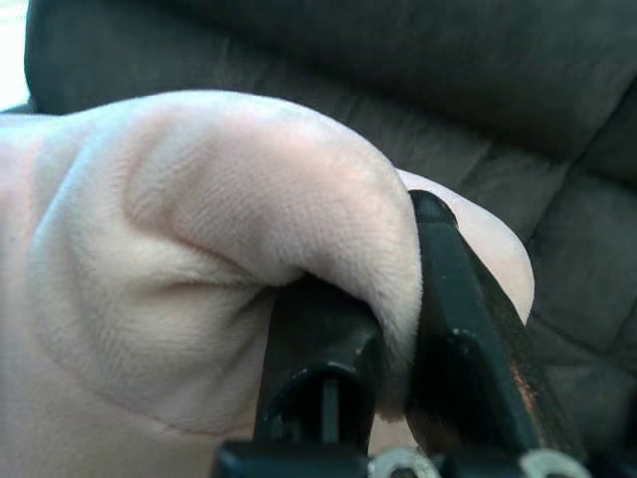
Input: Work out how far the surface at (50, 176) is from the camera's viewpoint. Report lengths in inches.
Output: 3.0 inches.
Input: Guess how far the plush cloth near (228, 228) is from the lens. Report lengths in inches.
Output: 2.4 inches.
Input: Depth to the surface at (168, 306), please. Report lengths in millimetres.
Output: 65 millimetres.
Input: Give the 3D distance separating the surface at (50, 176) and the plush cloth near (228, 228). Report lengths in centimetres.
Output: 4.2 centimetres.
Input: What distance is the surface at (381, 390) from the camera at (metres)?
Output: 0.061 metres.
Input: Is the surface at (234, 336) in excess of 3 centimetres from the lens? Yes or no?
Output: Yes.
